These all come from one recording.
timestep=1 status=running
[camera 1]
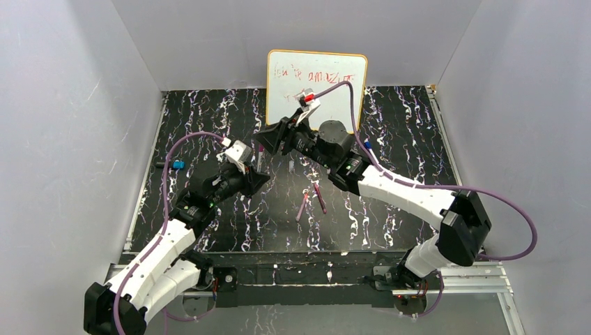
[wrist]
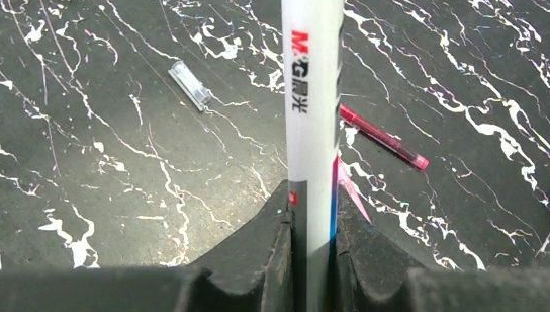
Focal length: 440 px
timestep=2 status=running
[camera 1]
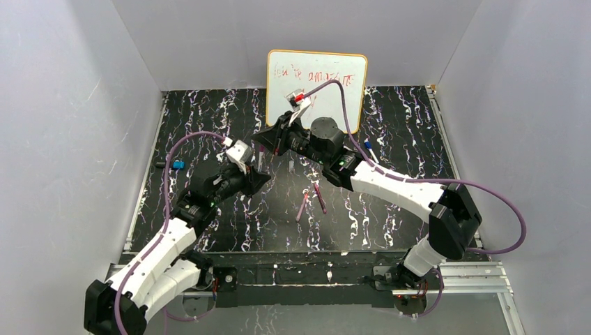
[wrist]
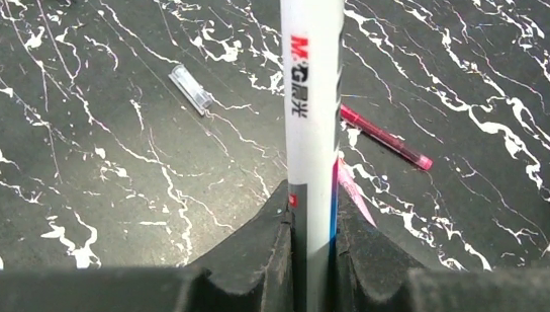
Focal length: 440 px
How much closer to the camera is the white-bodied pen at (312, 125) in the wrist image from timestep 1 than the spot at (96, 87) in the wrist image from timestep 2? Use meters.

0.275 meters.

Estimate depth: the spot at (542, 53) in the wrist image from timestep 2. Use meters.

0.456 meters.

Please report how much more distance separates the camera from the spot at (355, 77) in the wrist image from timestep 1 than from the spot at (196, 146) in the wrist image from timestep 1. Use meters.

0.053 meters.

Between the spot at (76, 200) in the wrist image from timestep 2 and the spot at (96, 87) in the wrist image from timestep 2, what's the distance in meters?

0.090 meters.

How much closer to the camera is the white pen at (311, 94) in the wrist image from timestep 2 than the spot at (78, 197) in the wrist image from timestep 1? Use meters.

0.246 meters.

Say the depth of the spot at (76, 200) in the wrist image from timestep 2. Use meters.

0.319 meters.

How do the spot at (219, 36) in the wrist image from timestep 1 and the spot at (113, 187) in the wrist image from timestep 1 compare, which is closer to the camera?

The spot at (113, 187) in the wrist image from timestep 1.

